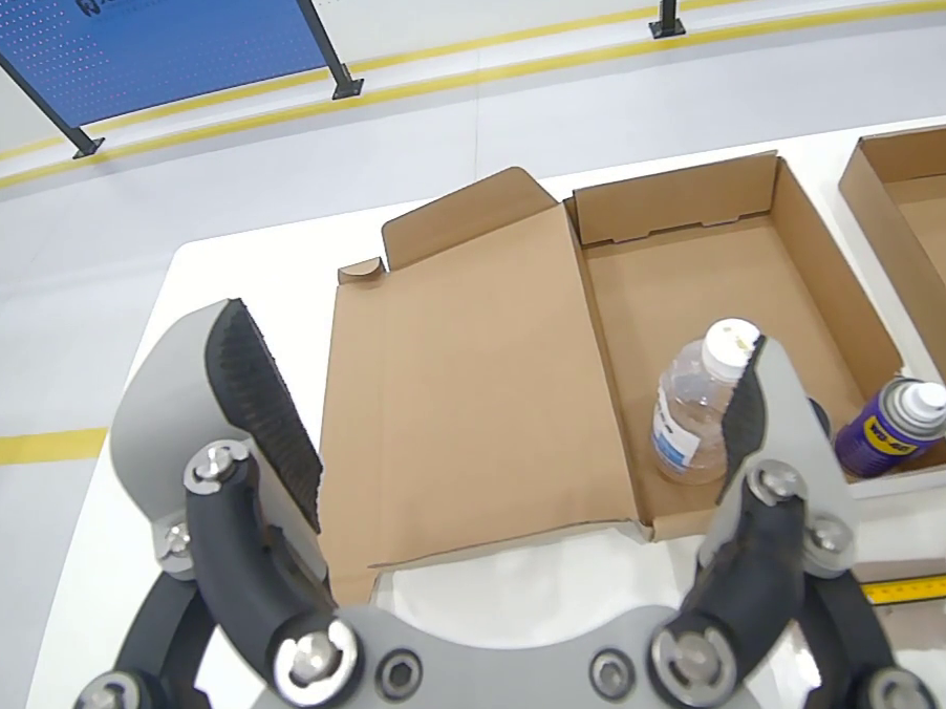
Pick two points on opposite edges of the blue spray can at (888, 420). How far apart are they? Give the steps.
Physical span: about 4.6 cm
Edge pixels: (870, 401), (919, 455)
Span in pixels = sqrt((919 - 870)^2 + (455 - 401)^2) = 73 px
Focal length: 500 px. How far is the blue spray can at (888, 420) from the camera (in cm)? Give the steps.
Distance from the camera = focal length * physical span / span in pixels = 500 * 4.6 / 73 = 31.5 cm
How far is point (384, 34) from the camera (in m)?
2.193
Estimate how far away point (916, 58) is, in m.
1.849
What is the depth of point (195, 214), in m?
1.984
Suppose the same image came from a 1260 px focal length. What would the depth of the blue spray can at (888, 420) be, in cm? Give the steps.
Distance from the camera = focal length * physical span / span in pixels = 1260 * 4.6 / 73 = 79.4 cm
